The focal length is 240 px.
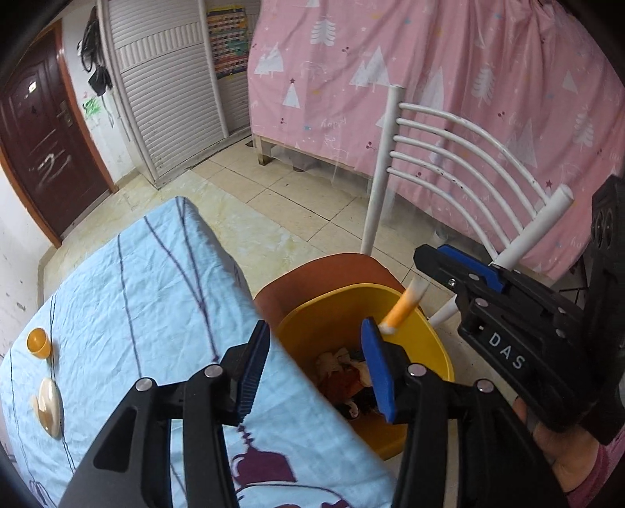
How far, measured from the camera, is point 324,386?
15.80 inches

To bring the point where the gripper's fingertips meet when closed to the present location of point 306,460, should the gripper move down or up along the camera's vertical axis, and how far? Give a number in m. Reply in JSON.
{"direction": "down", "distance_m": 0.098}

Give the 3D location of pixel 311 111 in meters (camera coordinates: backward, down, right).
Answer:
(-1.083, -0.822, -0.013)

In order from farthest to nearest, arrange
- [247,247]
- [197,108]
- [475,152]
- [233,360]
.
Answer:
[197,108], [247,247], [475,152], [233,360]

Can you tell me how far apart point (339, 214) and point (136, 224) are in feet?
3.84

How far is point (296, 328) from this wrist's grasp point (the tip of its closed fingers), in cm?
20.4

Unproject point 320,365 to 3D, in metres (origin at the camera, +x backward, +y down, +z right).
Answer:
(-0.445, 0.195, 0.013)

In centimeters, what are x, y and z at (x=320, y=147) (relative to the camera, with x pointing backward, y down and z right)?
(-120.8, -65.3, 3.3)

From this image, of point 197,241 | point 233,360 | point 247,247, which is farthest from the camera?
point 247,247

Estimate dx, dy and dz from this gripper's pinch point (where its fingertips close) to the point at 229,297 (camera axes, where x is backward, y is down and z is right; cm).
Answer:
(-6.9, -0.8, -7.3)

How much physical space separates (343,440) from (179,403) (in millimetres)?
124

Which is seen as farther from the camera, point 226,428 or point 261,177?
point 261,177

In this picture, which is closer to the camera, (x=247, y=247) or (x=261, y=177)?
(x=247, y=247)

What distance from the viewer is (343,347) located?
468 mm

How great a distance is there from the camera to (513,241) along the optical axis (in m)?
0.28

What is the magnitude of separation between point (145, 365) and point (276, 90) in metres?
1.43

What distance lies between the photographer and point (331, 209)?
1.35 m

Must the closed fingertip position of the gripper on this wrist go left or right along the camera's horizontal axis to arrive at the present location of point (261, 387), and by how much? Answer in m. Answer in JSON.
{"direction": "left", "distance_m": 0.038}

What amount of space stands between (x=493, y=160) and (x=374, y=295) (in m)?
0.29

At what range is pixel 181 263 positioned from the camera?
0.709 ft

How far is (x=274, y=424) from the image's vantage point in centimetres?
14.1

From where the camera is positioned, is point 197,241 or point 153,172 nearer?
point 197,241

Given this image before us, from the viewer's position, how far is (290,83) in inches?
40.02

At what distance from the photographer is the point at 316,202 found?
1388mm

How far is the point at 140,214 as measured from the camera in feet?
4.63

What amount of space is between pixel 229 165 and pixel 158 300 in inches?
69.27

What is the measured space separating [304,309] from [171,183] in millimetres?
1861
